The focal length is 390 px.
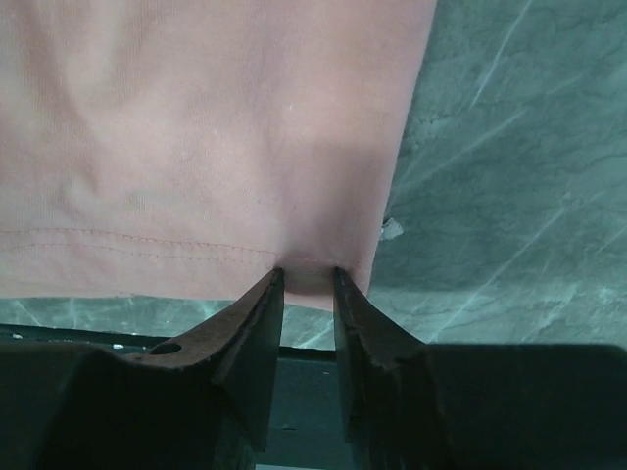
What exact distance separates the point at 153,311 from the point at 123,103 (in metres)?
0.100

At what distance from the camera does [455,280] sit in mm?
152

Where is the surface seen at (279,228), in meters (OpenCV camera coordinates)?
(-0.015, -0.002, 0.137)

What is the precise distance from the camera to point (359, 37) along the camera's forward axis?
9.9 centimetres

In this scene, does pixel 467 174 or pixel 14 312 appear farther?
pixel 14 312

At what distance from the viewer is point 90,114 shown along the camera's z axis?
0.378 feet

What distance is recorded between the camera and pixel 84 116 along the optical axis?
11.6 centimetres

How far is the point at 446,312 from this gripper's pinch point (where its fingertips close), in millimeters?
62

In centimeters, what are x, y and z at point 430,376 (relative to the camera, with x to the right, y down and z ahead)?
(0.9, 1.2, 3.2)

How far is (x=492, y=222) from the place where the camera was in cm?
13.4

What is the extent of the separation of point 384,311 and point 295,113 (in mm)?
94

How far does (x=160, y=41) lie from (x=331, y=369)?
15.6 centimetres

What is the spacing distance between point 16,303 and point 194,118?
0.141 metres

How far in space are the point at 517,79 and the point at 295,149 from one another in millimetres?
66

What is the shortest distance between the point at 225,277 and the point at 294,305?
3.3cm

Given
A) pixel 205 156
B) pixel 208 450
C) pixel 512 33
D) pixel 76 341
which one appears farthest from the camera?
pixel 76 341

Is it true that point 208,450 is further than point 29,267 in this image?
No

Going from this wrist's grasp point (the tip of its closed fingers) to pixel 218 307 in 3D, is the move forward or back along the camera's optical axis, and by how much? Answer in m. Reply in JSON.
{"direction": "forward", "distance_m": 0.022}

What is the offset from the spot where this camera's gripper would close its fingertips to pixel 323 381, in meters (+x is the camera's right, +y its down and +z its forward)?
(0.007, 0.057, 0.047)

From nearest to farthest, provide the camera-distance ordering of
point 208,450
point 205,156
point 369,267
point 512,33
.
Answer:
point 208,450 < point 512,33 < point 205,156 < point 369,267

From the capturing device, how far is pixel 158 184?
12.7cm

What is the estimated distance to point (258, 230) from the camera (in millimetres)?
137

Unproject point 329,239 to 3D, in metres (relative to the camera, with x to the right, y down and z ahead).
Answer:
(0.003, 0.002, 0.139)

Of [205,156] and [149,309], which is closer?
[205,156]

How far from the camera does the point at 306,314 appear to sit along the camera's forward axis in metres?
0.170

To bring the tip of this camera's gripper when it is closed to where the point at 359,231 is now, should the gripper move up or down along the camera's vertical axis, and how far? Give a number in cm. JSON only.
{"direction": "up", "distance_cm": 1.9}

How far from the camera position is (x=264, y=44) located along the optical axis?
0.101 metres
